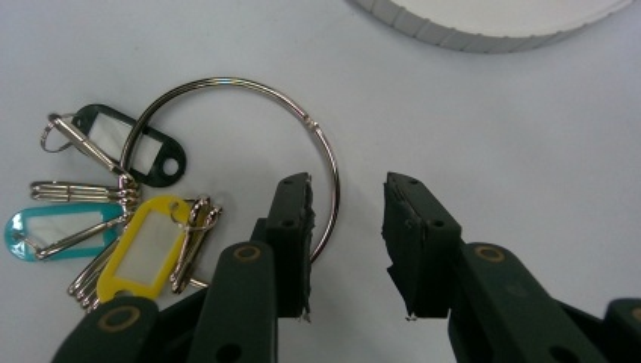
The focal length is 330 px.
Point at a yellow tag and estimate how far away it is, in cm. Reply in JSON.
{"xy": [136, 271], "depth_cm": 12.4}
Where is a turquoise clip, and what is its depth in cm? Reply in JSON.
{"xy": [38, 224], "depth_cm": 13.1}
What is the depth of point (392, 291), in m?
0.141
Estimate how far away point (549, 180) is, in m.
0.140
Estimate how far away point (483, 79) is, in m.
0.137
